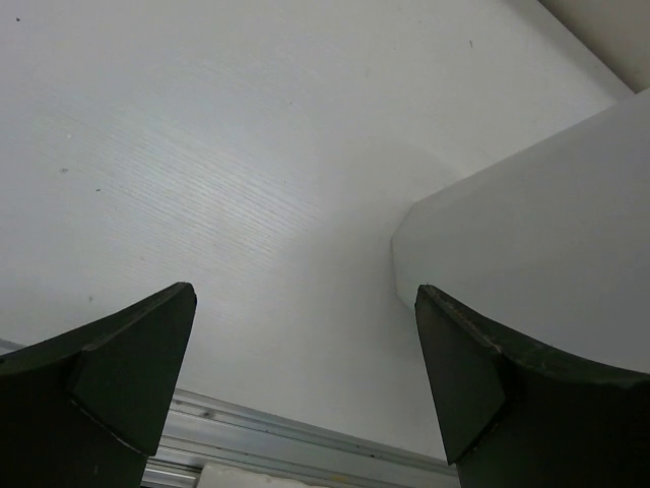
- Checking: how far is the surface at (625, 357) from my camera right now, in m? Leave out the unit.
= 0.238
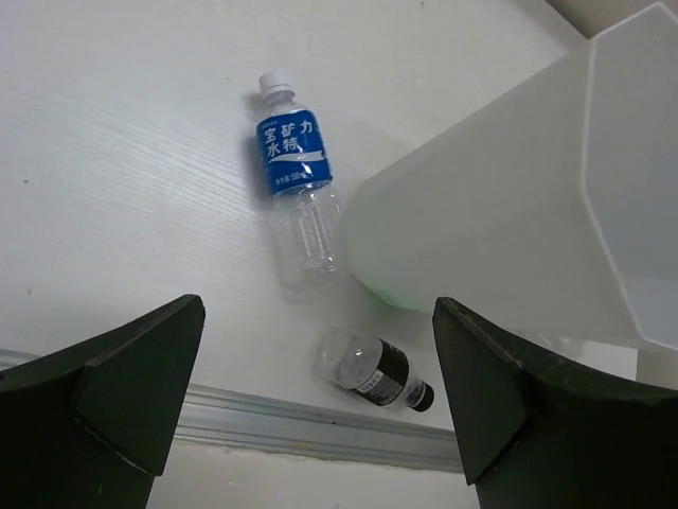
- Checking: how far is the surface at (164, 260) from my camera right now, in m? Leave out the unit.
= 0.374
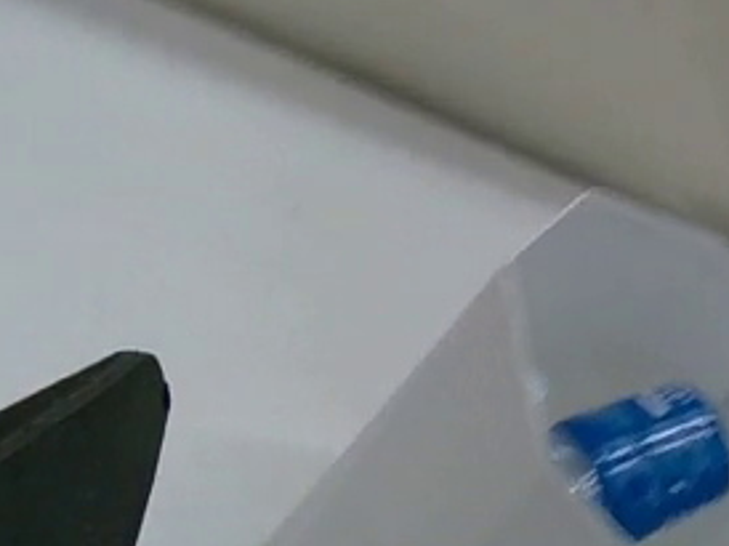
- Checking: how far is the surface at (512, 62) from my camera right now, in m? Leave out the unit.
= 0.906
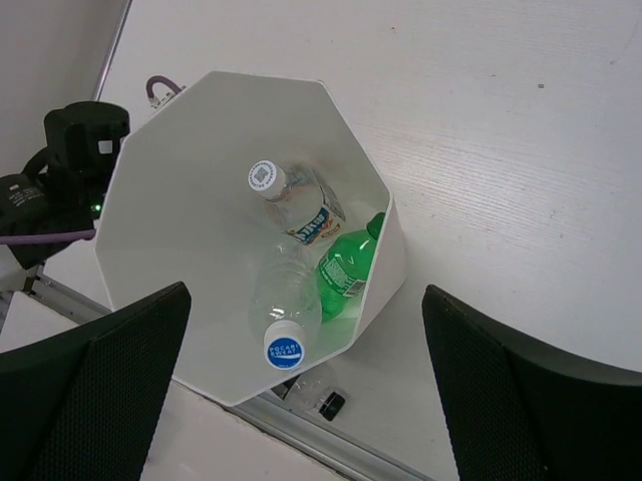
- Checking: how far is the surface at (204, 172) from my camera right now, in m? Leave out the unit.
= 0.343
